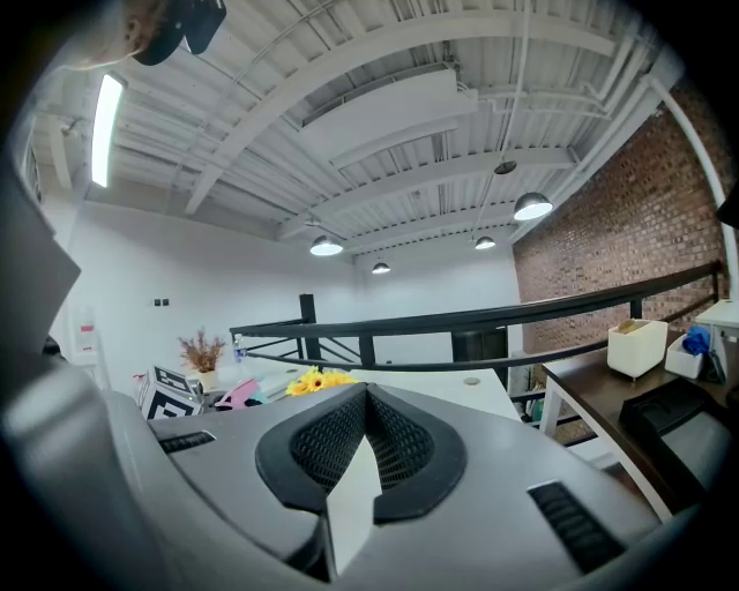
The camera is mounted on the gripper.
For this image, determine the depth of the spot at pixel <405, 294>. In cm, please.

approx. 560.5 centimeters

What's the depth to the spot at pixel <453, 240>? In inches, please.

approx. 201.6 inches

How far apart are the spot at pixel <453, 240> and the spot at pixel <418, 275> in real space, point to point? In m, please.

approx. 1.580 meters

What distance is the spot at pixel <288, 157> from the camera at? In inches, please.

approx. 70.7 inches

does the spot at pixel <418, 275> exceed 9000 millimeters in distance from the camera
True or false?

false

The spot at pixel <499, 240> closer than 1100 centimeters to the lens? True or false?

true

